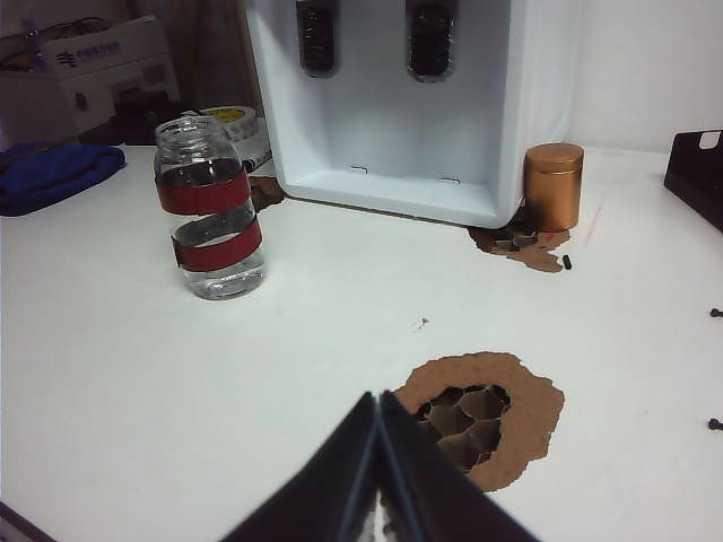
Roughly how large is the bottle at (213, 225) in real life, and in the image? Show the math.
True span: about 13.5 cm
Opposite edges: (183, 118), (233, 296)
Span in pixels = sqrt((233 - 183)^2 + (296 - 118)^2) = 185 px
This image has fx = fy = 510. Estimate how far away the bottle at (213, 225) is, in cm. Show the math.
Distance from the camera = focal length * true span / span in pixels = 510 * 13.5 / 185 = 37.2 cm
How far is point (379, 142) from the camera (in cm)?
52.0
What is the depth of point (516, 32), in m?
0.369
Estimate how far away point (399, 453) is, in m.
0.079
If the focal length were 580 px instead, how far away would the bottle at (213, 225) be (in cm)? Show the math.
Distance from the camera = focal length * true span / span in pixels = 580 * 13.5 / 185 = 42.3 cm
